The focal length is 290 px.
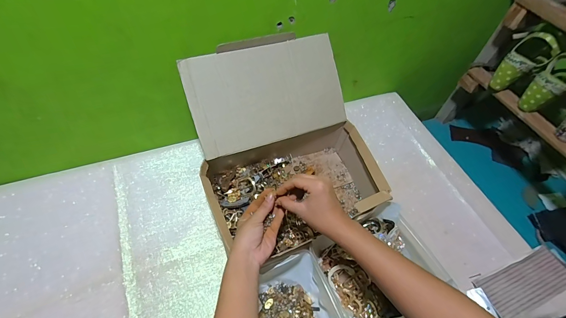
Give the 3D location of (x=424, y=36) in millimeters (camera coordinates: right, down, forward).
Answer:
(369, -319, 751)

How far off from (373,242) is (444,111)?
81.0cm

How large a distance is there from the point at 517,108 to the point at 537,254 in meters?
0.351

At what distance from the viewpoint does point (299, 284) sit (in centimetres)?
51.5

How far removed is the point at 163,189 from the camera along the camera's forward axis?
630 mm

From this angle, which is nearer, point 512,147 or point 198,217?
point 198,217

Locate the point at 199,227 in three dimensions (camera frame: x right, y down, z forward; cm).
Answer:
(-17.1, 14.0, 58.5)

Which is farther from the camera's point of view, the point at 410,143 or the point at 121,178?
the point at 410,143

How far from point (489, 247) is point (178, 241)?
24.99 inches

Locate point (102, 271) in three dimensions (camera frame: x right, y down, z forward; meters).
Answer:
(-0.325, 0.204, 0.519)

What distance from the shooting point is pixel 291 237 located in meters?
0.531

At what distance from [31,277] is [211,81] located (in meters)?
0.475

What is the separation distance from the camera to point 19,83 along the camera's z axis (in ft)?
1.511

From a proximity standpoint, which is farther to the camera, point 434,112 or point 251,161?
point 434,112

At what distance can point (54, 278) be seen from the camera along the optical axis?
51.1 centimetres

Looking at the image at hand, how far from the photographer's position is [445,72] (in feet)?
2.957

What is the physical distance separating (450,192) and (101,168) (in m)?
0.802

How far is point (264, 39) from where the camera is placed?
565 mm

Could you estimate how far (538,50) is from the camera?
0.772 meters

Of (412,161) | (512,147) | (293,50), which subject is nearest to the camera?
(293,50)

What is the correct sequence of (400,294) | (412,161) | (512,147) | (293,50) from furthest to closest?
(512,147)
(412,161)
(293,50)
(400,294)

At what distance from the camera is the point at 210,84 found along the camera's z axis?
54.5cm

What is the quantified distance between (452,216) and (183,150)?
632 millimetres
